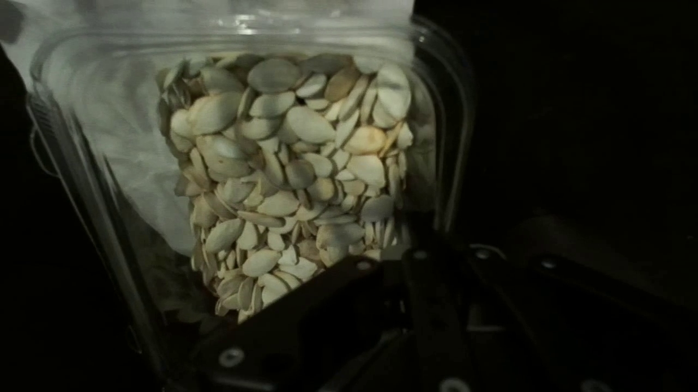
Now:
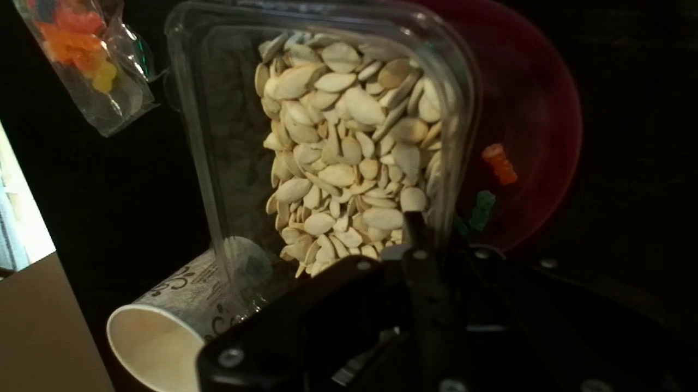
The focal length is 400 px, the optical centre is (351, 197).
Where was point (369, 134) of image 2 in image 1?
moved
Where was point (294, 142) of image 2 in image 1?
moved
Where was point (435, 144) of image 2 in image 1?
moved
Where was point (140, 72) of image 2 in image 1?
out of view
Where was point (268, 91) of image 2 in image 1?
moved
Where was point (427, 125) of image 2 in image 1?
moved
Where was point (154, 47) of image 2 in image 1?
out of view
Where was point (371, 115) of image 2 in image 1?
moved
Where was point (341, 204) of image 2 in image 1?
moved
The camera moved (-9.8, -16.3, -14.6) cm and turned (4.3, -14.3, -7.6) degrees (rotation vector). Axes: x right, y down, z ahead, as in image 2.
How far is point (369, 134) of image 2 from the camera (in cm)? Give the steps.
In image 1: it moved, so can't triangulate
Depth by eye ≈ 17.2 cm
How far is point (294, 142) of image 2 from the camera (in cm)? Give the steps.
In image 1: it moved, so can't triangulate
Depth by eye ≈ 19.0 cm
